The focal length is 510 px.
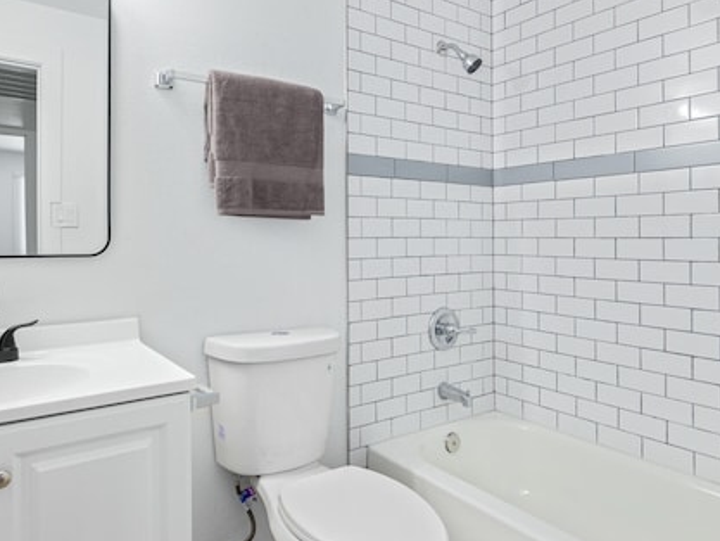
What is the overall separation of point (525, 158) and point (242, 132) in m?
1.42

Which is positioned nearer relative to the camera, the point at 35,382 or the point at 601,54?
the point at 35,382

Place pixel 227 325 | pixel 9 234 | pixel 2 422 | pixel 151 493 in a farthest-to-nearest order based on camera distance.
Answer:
pixel 227 325 > pixel 9 234 > pixel 151 493 > pixel 2 422

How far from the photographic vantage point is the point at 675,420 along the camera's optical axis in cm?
205

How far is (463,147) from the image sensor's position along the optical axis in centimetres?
246

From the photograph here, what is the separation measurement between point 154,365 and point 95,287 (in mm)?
401

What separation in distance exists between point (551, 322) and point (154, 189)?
69.8 inches

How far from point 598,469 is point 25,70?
8.06 ft

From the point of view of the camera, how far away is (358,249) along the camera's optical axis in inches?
82.0

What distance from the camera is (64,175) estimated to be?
1388mm

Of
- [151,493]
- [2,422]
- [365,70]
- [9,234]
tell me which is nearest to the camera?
[2,422]

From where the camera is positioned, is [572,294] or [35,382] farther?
[572,294]

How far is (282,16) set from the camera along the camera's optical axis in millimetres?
1835

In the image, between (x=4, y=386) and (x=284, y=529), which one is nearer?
(x=4, y=386)

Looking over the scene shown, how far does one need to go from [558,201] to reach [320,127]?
44.9 inches

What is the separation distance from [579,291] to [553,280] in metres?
0.12

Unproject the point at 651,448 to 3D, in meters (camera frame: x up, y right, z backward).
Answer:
(-0.65, 1.07, -2.12)

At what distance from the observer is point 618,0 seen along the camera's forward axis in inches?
82.6

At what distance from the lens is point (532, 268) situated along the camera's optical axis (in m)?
2.46

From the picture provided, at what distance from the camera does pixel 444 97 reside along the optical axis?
236 cm

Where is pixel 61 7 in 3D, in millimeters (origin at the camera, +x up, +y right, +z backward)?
(765, -870, -1356)

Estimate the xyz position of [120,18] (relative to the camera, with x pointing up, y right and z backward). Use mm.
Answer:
(779, -742, -1463)

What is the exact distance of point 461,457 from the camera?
93.4 inches
